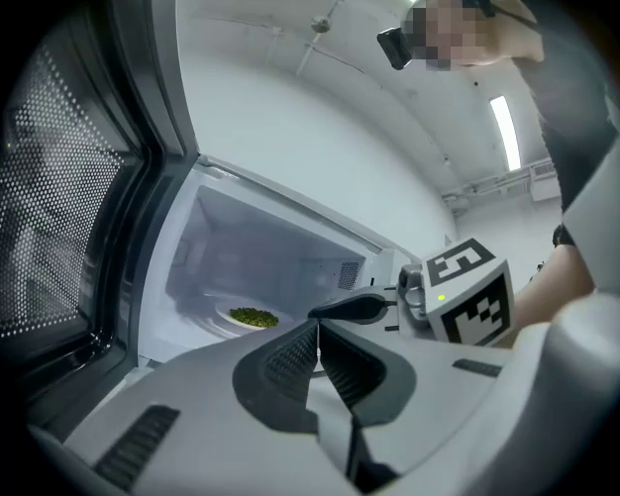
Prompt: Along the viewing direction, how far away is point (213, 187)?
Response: 14.8 centimeters

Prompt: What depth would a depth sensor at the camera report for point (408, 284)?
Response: 12.7 centimeters

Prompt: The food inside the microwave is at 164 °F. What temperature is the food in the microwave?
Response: The food in the microwave is at 164 °F.

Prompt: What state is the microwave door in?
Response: The microwave door is wide open.

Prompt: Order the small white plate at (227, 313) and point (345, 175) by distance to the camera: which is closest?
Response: the small white plate at (227, 313)

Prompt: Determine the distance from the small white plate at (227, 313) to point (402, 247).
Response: 166.5 centimeters

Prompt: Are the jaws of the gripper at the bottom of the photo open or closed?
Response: Closed, with the tips touching

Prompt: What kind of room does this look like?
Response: It looks like a plain indoor room with white walls, ceiling pipes and a bright strip light.

